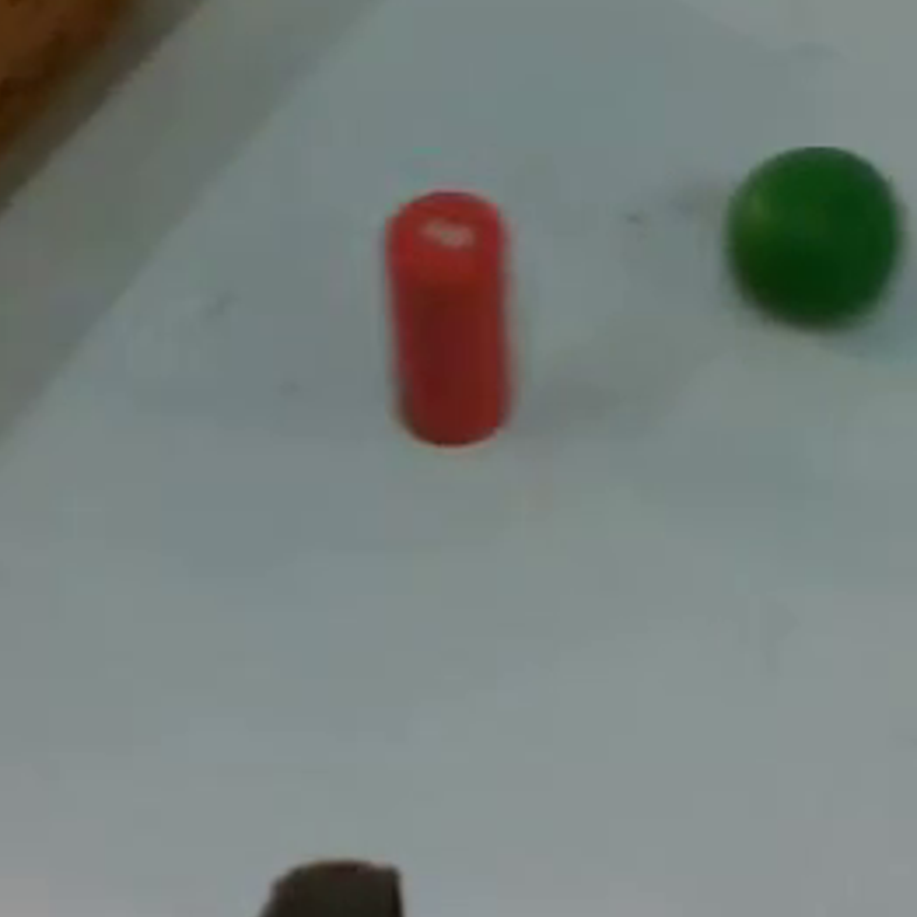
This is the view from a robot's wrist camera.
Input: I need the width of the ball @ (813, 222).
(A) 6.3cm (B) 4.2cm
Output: (B)
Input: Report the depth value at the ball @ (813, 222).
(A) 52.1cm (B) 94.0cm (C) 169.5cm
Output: (A)
